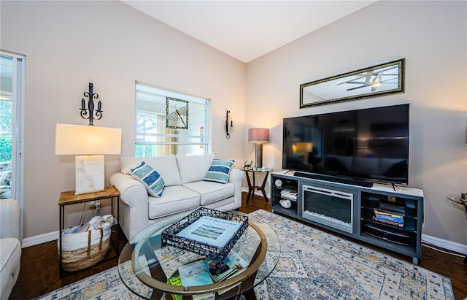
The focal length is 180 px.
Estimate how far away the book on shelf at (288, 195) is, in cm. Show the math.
Edge pixels: (280, 192), (297, 196)
Real span ≈ 25.7 cm
Span in pixels = √((297 − 280)² + (196 − 192)²) = 17 px
Distance from the camera = focal length × real span / span in pixels = 180 × 25.7 / 17 = 272.1 cm
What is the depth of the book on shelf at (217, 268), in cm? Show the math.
Edge pixels: (210, 277), (234, 264)
Real span ≈ 15.2 cm
Span in pixels = √((234 − 210)² + (277 − 264)²) = 27 px
Distance from the camera = focal length × real span / span in pixels = 180 × 15.2 / 27 = 101.3 cm
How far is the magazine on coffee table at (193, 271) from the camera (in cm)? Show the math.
Edge pixels: (180, 279), (208, 271)
Real span ≈ 15.8 cm
Span in pixels = √((208 − 180)² + (279 − 271)²) = 29 px
Distance from the camera = focal length × real span / span in pixels = 180 × 15.8 / 29 = 98.1 cm
